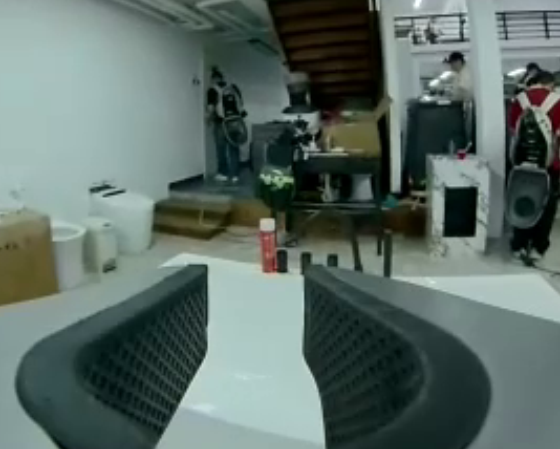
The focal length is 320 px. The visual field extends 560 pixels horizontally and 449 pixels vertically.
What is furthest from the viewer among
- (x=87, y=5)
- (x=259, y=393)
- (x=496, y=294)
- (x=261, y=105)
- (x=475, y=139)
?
(x=261, y=105)

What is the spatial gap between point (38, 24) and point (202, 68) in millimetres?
2545

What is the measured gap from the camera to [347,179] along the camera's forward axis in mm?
3177

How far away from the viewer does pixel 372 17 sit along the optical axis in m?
3.089

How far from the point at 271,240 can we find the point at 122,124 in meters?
2.549

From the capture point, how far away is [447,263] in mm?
2467

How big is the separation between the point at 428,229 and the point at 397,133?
945 millimetres

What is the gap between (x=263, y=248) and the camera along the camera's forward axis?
129.4 cm

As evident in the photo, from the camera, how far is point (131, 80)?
2.938 m

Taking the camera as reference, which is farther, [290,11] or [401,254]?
[290,11]

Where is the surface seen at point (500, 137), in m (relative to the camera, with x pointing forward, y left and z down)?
(2.477, -1.973, -0.643)

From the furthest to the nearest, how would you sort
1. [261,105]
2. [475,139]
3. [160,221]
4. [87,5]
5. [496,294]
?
[261,105]
[160,221]
[475,139]
[87,5]
[496,294]

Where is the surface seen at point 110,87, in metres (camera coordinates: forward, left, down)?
(2.698, 1.704, -1.264)

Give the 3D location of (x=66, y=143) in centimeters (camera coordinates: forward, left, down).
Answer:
(239.2, 186.0, -58.8)

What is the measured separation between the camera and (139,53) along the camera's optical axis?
294.0 centimetres

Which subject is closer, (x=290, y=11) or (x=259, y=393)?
(x=259, y=393)

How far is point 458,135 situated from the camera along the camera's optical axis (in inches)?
108.36

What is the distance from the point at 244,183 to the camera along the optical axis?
4.190m

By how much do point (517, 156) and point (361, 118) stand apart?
5.074 ft

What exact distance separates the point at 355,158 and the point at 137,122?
2.330 metres

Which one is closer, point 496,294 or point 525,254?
point 496,294

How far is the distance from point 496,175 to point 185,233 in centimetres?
301.6

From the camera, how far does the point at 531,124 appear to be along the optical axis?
1.927 m
